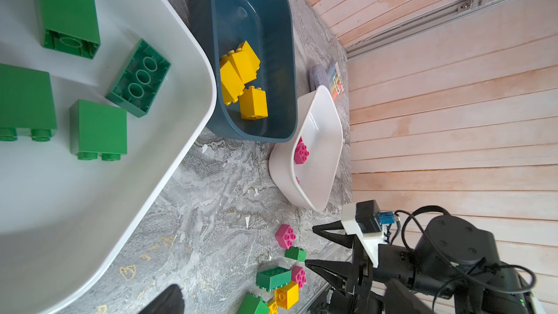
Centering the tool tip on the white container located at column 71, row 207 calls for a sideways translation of one hundred eighty-one millimetres left.
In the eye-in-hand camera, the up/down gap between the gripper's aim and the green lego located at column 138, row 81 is seventy-five millimetres up.
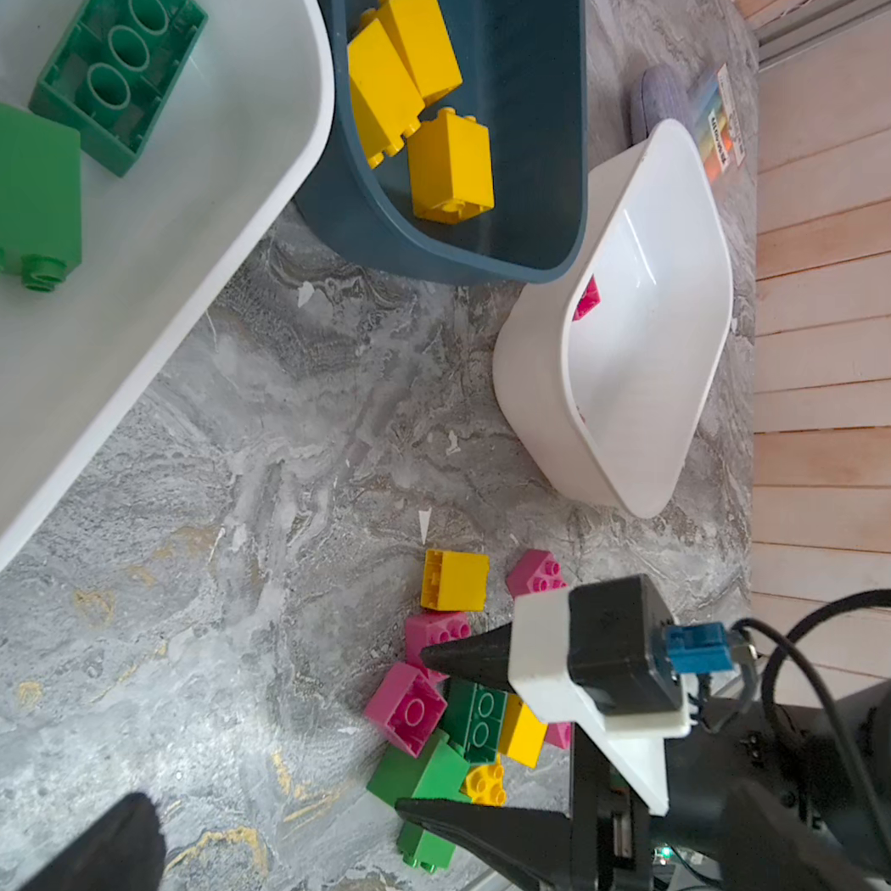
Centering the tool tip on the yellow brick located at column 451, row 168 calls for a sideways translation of twelve millimetres right.
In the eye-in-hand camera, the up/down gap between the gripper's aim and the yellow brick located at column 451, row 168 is ninety-six millimetres up.
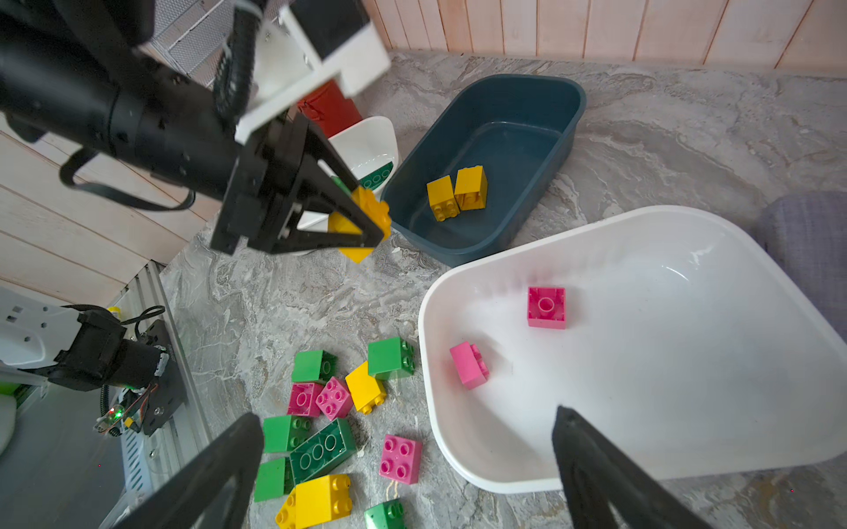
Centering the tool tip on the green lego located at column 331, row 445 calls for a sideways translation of seventy-two millimetres left.
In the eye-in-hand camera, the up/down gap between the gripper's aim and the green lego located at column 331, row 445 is two hundred six millimetres down.
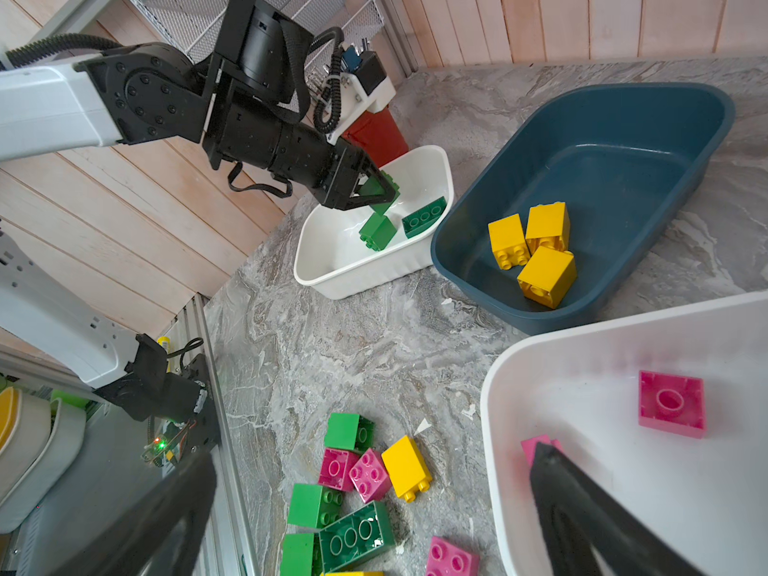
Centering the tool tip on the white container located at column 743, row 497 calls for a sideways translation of two hundred twenty-two millimetres right.
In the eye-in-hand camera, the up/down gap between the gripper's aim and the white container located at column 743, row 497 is one hundred three millimetres down.
